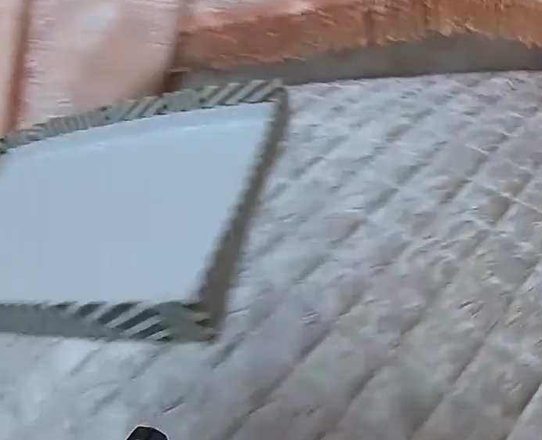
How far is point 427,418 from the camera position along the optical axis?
0.662 ft

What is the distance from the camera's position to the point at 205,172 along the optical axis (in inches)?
15.09

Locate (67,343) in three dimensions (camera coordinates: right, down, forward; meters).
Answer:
(-0.130, 0.071, 0.278)

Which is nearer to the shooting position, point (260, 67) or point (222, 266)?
point (222, 266)

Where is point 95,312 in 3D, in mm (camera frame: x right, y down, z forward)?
(-109, 52, 280)

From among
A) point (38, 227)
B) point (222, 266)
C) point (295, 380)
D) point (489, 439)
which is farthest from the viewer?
point (38, 227)

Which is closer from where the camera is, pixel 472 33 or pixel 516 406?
pixel 516 406

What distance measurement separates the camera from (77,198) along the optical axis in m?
0.391

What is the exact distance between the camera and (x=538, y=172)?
0.334 m

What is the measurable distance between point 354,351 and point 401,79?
30.6cm

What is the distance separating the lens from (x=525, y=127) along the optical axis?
15.05 inches

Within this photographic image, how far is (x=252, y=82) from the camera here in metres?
0.415

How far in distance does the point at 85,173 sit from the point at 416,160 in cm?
28.4

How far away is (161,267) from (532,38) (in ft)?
1.231

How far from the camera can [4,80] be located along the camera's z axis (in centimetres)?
42.2

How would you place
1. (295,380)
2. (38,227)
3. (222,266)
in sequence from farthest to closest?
(38,227)
(222,266)
(295,380)

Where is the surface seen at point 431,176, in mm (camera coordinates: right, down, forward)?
(118, -35, 346)

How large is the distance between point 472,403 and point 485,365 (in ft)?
0.079

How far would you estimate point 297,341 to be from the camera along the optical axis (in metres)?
0.253

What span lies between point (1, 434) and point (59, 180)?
0.791 ft

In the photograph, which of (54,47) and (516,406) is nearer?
(516,406)

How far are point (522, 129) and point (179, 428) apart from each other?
1.188 feet

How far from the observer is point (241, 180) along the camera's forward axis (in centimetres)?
37.1
